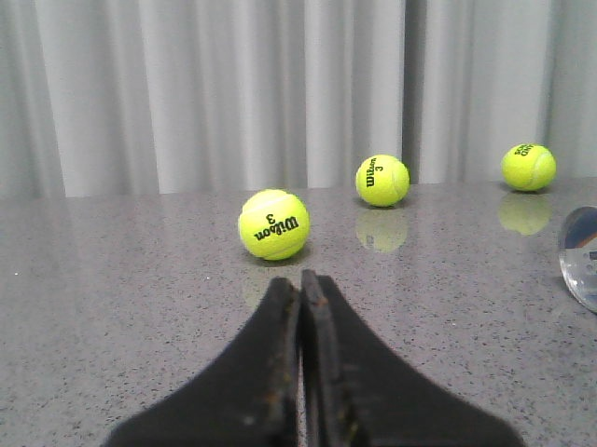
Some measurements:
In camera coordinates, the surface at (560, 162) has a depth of 74.5 centimetres.
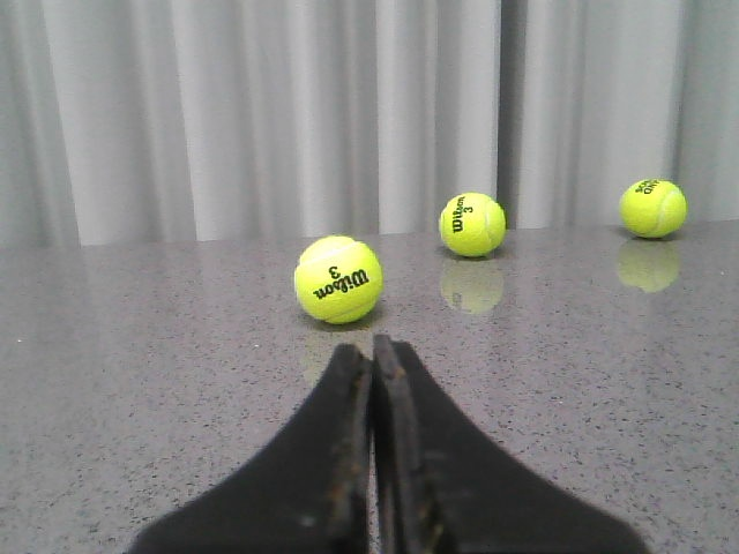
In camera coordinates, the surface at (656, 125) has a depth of 68.7 centimetres.
